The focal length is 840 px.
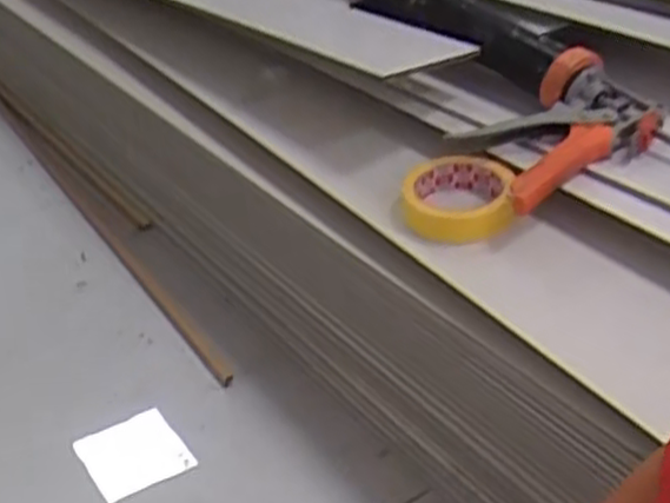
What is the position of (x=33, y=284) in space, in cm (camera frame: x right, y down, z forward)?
(-43.8, 4.8, 119.1)

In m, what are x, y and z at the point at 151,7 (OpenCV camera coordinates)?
(-0.298, -0.396, 1.347)

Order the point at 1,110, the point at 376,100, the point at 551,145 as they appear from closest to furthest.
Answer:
the point at 551,145, the point at 376,100, the point at 1,110

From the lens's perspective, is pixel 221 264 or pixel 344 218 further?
pixel 221 264

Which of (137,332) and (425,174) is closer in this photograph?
(425,174)

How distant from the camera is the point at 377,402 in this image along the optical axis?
923 millimetres

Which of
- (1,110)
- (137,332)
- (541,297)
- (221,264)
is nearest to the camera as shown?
(541,297)

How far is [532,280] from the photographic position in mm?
684

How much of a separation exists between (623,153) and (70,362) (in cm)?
70.0

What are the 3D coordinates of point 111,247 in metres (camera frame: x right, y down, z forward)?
(-0.360, -0.006, 1.329)

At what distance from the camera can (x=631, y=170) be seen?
763 millimetres

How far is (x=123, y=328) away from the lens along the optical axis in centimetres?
109.4

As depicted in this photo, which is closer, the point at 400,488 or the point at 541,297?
the point at 541,297

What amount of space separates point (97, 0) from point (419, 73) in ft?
3.034

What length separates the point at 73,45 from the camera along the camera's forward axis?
1.504 metres

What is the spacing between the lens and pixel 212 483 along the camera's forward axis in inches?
34.61

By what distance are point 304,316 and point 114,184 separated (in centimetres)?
55.7

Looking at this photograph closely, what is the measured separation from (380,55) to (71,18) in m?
0.725

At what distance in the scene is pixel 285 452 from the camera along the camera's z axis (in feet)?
2.968

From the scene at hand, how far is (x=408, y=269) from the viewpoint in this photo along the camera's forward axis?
0.763m

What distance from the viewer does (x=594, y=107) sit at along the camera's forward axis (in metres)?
0.796

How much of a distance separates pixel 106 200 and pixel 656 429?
3.374 ft

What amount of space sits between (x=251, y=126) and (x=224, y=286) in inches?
9.36
